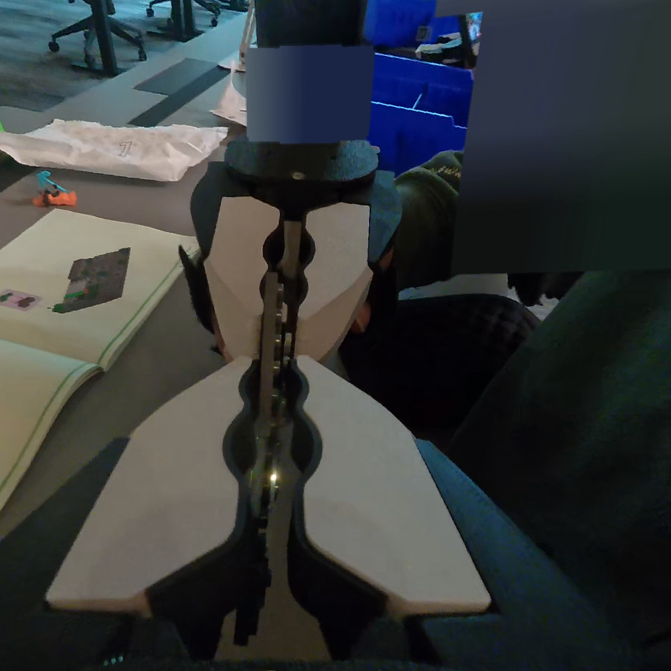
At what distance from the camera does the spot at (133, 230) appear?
0.461 m
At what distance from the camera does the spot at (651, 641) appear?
0.134 m
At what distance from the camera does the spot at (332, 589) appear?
0.064 m
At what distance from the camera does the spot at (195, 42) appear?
1.200 m
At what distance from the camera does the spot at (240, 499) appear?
0.074 m
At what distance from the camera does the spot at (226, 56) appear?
1.116 m
